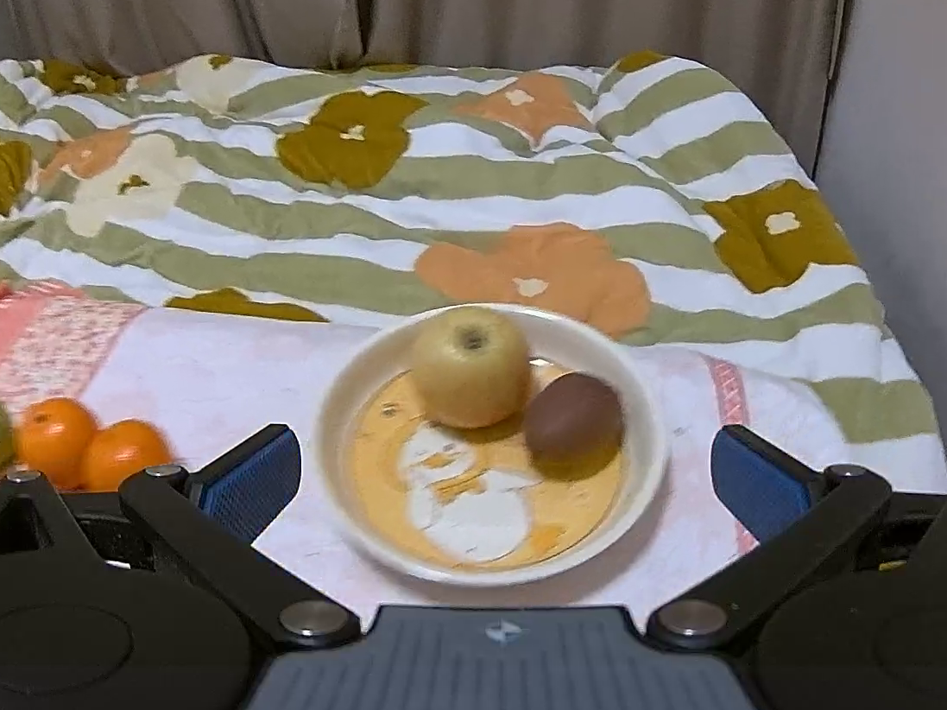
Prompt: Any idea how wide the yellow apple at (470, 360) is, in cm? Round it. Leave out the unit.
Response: 7

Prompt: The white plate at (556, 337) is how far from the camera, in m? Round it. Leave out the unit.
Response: 0.42

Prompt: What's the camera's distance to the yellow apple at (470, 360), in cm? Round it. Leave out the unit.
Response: 36

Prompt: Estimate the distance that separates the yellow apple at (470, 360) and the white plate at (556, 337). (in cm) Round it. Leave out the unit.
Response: 8

